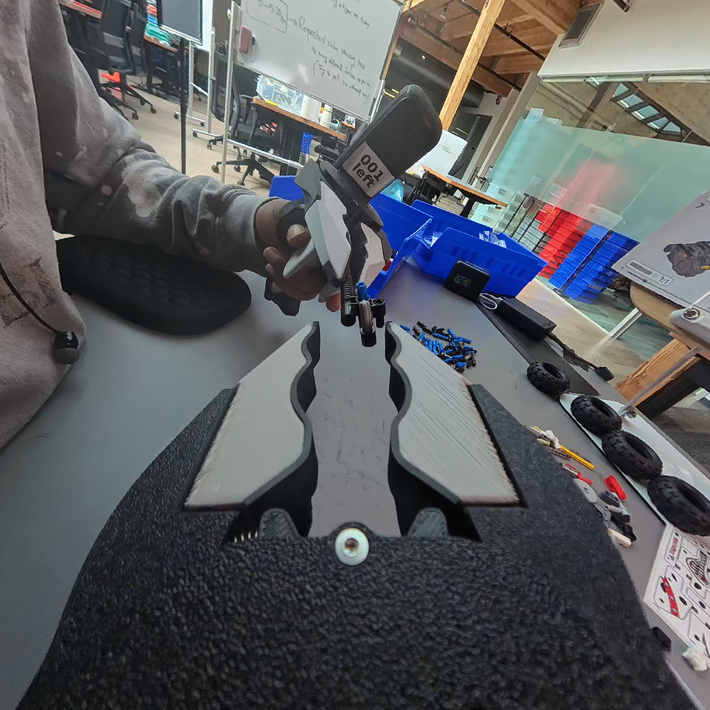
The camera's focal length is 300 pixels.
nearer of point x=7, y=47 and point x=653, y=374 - point x=7, y=47
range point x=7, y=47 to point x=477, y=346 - 52cm
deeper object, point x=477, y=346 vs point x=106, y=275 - point x=477, y=346
